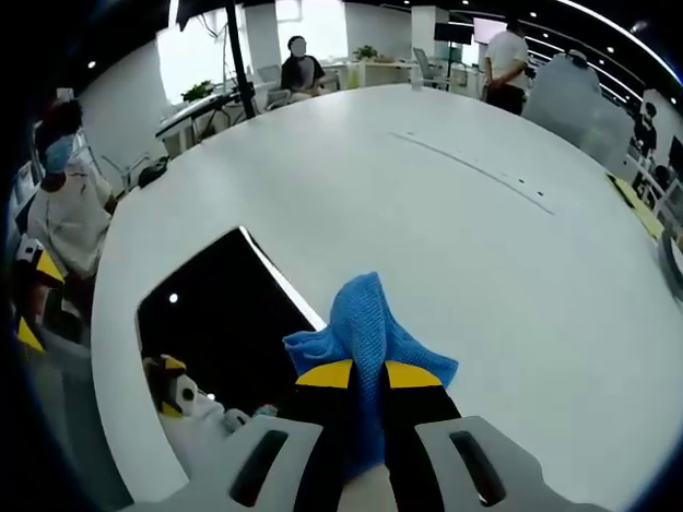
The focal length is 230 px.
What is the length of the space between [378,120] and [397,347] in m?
0.45

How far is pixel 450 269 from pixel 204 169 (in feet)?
1.43

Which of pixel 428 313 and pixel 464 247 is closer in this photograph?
pixel 428 313

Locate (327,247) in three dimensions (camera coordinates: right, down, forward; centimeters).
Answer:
(-1.2, -0.8, 19.8)

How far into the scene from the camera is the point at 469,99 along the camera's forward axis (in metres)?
0.61

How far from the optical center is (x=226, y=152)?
1.313 feet

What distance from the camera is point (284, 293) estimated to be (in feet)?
0.55

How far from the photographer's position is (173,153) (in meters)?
1.63

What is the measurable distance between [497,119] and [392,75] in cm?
363.9

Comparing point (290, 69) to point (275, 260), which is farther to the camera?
point (290, 69)

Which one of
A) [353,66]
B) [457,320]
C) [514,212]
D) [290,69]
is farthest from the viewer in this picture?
[353,66]

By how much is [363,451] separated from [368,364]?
47 millimetres

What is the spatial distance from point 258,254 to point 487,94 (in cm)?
238.1

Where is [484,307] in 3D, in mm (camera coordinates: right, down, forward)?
(106, 38, 144)

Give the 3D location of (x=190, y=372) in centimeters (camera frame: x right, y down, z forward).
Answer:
(-11.5, 8.6, 12.9)

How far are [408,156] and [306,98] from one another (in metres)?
2.29

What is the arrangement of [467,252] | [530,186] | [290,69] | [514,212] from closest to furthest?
[467,252] < [514,212] < [530,186] < [290,69]

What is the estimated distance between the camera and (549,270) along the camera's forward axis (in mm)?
153

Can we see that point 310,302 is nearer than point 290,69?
Yes

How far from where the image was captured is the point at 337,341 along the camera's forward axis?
4.60 inches

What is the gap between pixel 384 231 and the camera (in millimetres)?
203

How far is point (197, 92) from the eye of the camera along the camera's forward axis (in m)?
1.67

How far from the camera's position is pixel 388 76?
9.602ft
